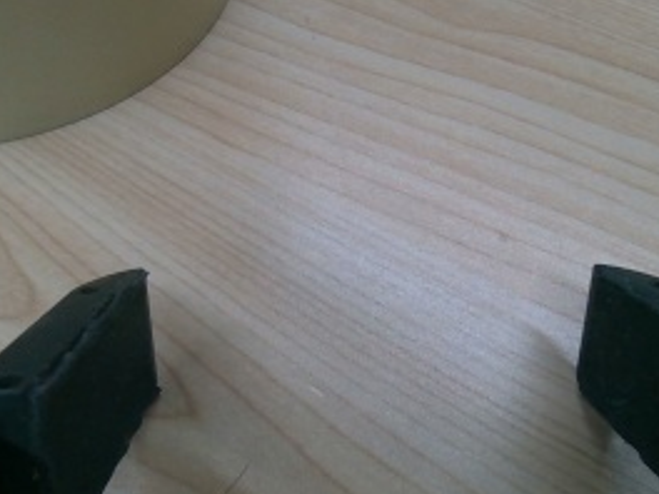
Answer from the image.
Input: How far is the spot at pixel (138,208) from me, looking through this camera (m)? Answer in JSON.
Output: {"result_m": 0.120}
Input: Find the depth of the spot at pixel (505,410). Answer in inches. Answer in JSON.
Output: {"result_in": 3.9}
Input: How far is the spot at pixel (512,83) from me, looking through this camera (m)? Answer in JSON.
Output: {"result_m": 0.141}
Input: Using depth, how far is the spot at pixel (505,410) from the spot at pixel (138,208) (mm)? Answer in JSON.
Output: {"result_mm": 87}
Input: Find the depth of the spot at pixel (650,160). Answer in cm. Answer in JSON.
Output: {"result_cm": 12.9}
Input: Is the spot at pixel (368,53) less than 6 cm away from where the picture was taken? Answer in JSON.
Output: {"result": false}
